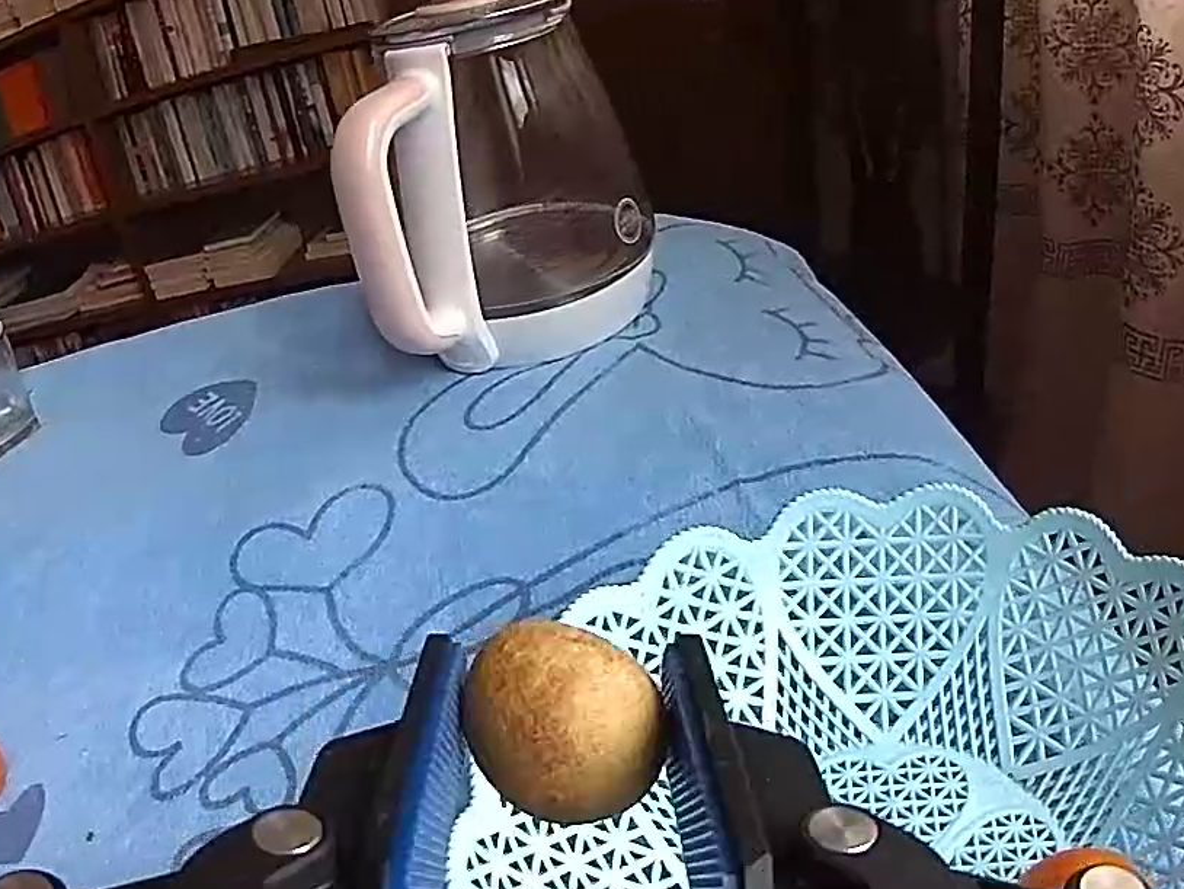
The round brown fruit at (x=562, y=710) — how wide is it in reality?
0.026 m.
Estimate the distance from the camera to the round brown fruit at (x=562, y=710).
0.102 m.
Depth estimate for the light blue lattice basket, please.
0.232 m.
